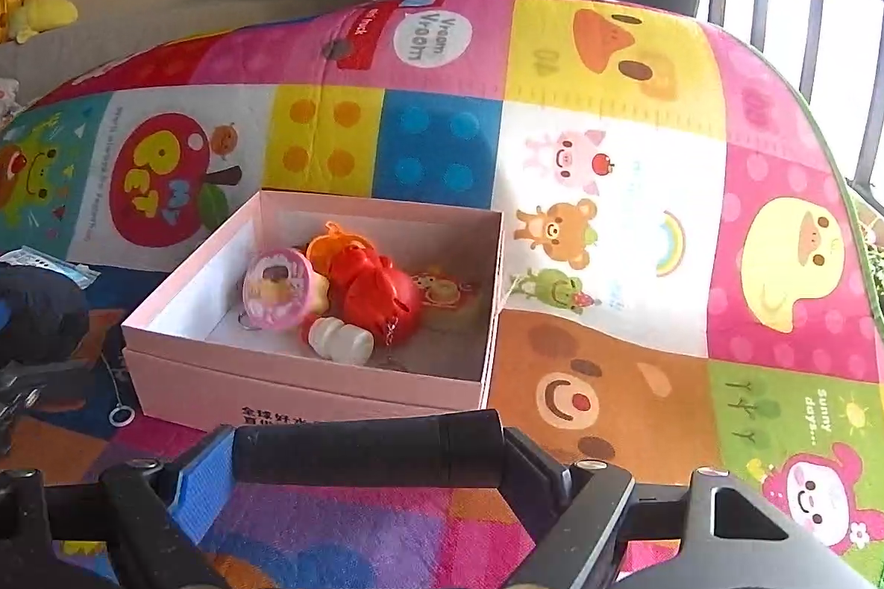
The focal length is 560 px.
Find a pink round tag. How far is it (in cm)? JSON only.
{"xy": [277, 288], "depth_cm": 36.7}
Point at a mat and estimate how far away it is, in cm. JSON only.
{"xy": [619, 383], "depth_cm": 35.2}
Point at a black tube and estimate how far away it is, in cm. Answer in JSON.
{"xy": [369, 446], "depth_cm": 12.9}
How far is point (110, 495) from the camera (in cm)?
8.0
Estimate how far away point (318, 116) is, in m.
0.463
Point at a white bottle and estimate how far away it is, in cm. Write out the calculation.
Position in the image: (339, 338)
Endpoints: (310, 330), (370, 355)
Size in the image = √((370 − 310)² + (355 − 330)²) = 65 px
Physical size ≈ 4.1 cm
Distance = focal length × physical size ÷ size in the image = 560 × 4.1 ÷ 65 = 35.3 cm
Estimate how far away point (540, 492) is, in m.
0.104
